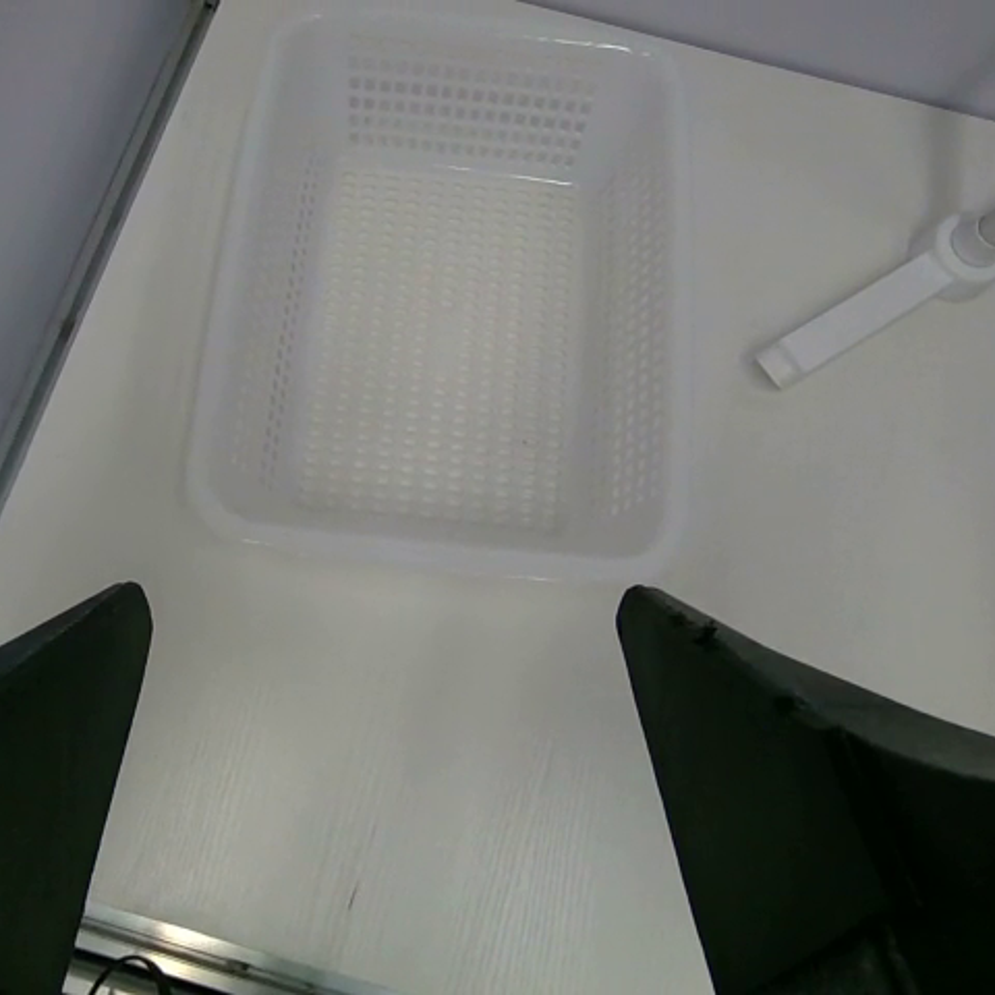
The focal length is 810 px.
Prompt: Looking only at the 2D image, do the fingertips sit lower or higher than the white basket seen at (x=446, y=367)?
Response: Lower

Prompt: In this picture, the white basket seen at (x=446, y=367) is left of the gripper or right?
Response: Right

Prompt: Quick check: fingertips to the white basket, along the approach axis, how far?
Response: 0.347 metres

